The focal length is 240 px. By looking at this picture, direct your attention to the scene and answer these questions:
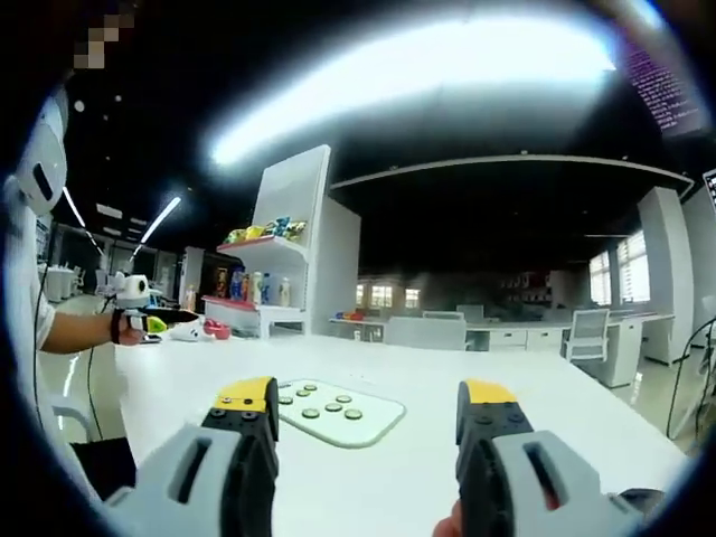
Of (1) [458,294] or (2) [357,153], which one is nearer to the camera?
(2) [357,153]

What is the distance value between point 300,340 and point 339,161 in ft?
8.457

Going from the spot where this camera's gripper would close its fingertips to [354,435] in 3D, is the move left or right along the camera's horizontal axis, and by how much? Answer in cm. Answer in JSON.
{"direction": "left", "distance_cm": 3.6}

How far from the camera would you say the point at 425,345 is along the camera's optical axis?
116.4 cm

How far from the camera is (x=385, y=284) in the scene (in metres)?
4.609

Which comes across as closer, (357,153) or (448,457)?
(448,457)

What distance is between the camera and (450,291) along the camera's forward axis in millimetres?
4084

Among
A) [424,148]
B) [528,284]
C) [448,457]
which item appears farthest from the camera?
[528,284]

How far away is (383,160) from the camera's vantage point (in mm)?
2865

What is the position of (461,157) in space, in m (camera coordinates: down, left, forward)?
(-1.402, -1.138, 2.556)

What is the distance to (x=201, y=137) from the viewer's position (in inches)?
83.16

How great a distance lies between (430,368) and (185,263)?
22.170ft

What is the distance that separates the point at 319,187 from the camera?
1492 mm

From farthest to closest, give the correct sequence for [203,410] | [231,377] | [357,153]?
1. [357,153]
2. [231,377]
3. [203,410]

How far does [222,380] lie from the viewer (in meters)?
0.426

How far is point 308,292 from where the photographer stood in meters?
1.376

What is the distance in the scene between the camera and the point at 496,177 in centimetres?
285.6

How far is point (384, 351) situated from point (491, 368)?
1.593 feet

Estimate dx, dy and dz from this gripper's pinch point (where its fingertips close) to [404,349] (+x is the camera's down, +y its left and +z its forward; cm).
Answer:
(33.0, -15.2, 95.1)

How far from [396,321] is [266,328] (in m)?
0.696

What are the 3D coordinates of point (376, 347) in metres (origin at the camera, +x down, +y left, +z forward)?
(0.391, -0.031, 1.135)

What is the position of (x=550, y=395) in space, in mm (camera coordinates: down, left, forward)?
(295, -421, 369)

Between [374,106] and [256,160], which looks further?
[256,160]

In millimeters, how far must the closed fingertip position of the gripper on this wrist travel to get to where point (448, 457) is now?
249

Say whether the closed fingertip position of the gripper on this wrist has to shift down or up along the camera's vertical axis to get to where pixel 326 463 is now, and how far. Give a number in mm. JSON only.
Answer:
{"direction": "down", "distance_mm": 192}

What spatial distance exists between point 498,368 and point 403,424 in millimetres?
503

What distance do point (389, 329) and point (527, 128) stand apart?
2570mm
